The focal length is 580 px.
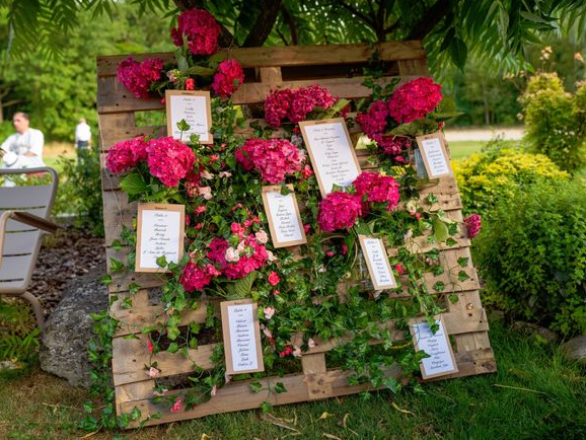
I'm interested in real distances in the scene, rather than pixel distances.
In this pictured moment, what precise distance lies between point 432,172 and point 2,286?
2.00 m

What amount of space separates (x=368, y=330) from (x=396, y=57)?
1.25 m

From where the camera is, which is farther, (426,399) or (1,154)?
(1,154)

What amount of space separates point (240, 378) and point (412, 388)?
2.36 ft

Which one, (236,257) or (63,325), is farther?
(63,325)

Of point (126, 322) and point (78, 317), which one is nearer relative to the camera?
point (126, 322)

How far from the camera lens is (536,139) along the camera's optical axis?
6334mm

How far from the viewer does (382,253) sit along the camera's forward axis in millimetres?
2376

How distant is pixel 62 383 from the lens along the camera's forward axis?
2.59 m

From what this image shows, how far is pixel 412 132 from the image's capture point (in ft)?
8.22

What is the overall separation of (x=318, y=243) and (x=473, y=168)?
7.89 feet

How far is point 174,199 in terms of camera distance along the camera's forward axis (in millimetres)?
2263

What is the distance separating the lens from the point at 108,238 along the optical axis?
2.29m

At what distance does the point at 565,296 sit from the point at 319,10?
2.24m

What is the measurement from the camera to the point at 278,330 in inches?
89.2

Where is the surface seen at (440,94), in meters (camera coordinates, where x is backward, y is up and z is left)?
(-2.46, 0.53, -0.62)

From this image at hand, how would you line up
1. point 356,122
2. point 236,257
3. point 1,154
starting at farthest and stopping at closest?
1. point 1,154
2. point 356,122
3. point 236,257

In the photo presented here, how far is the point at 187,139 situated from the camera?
232cm

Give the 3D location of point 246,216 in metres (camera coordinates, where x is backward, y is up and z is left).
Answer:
(-2.27, 0.01, 0.18)

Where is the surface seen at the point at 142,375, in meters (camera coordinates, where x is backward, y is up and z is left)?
(-2.24, -0.60, 0.58)

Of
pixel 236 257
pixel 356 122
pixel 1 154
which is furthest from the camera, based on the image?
pixel 1 154

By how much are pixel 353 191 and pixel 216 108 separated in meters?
0.67

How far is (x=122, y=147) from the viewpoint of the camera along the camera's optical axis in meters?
2.16
